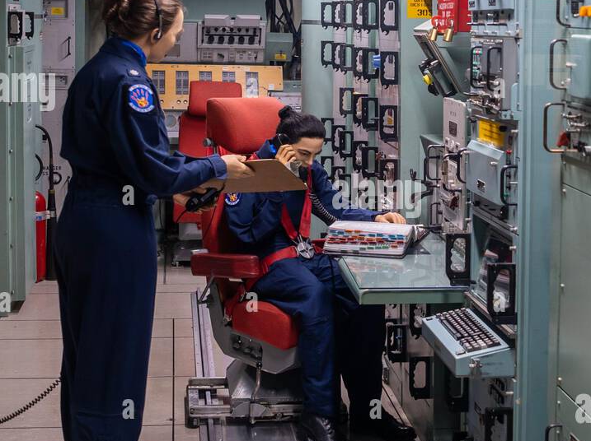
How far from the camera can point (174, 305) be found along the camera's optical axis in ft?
25.3

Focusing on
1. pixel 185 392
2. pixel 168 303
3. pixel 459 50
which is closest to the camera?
pixel 459 50

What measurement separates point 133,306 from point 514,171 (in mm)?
1216

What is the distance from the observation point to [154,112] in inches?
138

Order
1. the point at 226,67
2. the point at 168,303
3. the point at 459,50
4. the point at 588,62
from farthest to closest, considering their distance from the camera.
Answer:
the point at 226,67
the point at 168,303
the point at 459,50
the point at 588,62

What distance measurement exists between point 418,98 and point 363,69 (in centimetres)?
79

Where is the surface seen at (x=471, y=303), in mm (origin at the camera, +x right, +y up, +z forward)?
(600, -283, 4000)

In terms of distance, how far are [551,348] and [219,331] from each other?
7.19ft

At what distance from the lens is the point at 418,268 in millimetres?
4364

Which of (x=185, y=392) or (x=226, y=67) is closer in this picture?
(x=185, y=392)

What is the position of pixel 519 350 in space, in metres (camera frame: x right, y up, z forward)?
(0.68, -0.40, 3.53)

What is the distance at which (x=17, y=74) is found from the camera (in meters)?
7.26

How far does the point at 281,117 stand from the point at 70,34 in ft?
14.1

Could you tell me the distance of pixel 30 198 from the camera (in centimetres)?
761

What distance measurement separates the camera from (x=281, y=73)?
9294 mm

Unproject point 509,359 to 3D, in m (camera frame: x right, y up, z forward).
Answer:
(0.66, -0.43, 3.58)

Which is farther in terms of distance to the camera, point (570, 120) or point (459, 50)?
point (459, 50)

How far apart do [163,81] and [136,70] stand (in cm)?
571

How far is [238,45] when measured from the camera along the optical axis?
9304 mm

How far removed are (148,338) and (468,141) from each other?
1.28 metres

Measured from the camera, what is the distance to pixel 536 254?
346 centimetres

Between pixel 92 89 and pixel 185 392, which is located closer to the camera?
pixel 92 89

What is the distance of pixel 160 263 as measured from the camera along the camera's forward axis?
9050 millimetres
